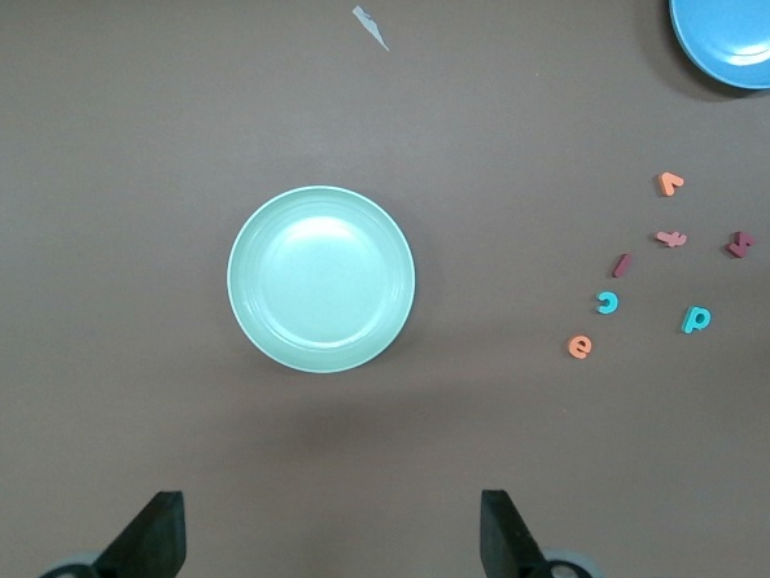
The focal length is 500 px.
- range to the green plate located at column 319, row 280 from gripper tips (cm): 39.8
